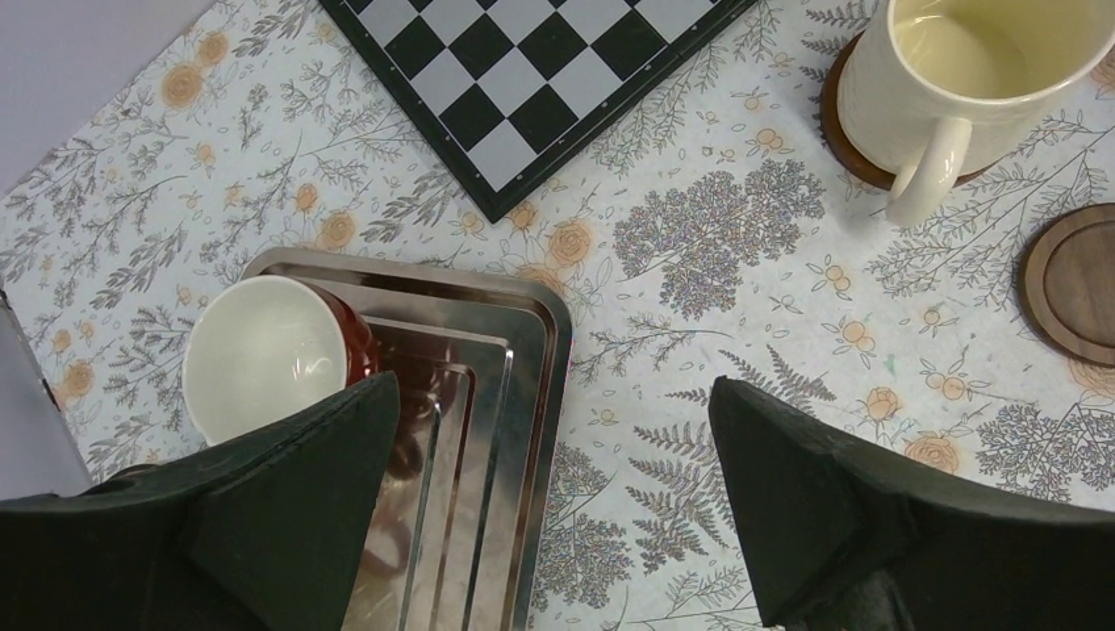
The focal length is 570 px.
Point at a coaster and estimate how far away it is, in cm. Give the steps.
Pixel: (1067, 283)
Endpoints: (1067, 216), (1067, 351)
Apparent span = 351 − 216 = 135 px
Actual span ≈ 7.5 cm
Distance = focal length × actual span / apparent span = 570 × 7.5 / 135 = 31.7 cm
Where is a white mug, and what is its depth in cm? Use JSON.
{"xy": [961, 69], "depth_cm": 31.8}
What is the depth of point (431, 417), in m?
0.388
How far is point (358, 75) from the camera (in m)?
0.429
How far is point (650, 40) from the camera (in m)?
0.358
